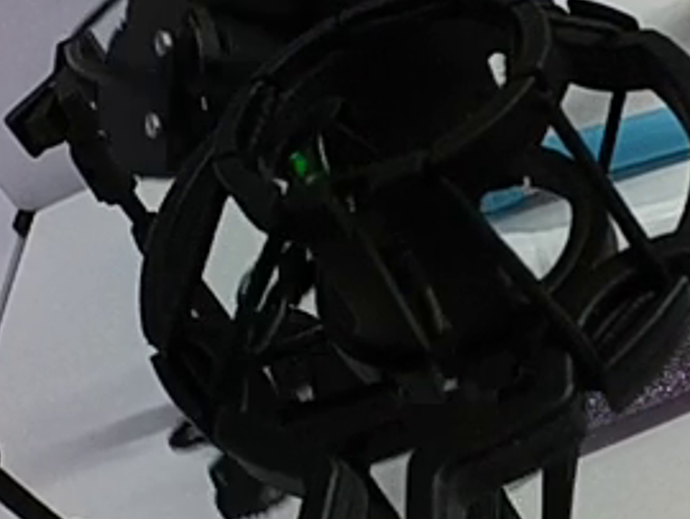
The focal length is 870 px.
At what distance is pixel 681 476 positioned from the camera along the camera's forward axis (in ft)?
1.33

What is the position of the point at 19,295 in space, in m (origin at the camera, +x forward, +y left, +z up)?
(0.806, 0.316, -0.036)

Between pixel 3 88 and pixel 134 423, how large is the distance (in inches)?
17.17

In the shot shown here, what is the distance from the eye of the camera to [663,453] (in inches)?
16.53

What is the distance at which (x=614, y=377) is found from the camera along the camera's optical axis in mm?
105

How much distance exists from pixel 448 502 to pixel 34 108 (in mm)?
386

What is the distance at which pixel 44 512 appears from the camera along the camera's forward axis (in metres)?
0.33

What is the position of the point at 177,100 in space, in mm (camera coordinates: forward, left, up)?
(233, 46, 43)

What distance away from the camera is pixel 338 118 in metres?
0.17

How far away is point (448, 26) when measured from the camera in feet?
0.54

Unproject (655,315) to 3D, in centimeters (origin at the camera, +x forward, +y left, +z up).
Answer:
(10.4, -3.9, -0.7)

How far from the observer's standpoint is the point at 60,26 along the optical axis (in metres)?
0.82

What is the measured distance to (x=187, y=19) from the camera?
0.23m

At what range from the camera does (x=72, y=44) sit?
451 mm
